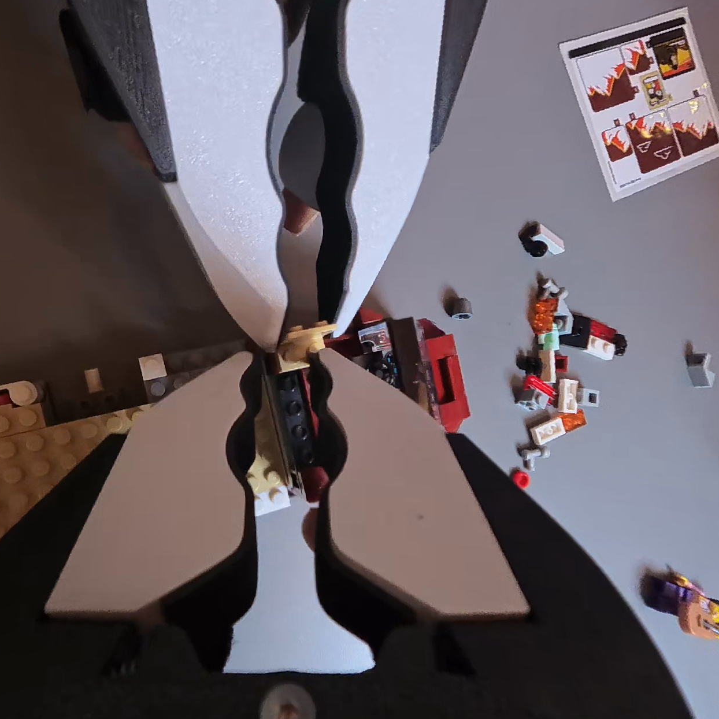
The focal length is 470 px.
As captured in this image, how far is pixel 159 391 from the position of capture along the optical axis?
0.492ft

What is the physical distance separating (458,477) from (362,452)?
18mm

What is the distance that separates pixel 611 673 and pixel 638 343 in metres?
0.245

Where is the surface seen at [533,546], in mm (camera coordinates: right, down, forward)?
(26, 30, 76)

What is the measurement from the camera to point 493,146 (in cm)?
24.4

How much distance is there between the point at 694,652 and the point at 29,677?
1.094ft

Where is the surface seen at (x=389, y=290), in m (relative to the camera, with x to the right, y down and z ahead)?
(0.011, -0.029, 0.214)

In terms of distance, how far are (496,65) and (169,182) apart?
209mm

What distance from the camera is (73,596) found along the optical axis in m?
0.057

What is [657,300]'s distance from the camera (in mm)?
281

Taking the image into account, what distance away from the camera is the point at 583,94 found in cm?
27.1

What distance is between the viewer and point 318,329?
0.140m

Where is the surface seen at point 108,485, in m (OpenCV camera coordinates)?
(-0.045, 0.023, 0.075)

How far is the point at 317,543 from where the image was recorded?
0.237ft

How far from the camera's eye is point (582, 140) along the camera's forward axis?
26.8cm

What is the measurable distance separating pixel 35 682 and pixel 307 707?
0.107 ft

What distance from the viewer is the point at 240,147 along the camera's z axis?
102 millimetres
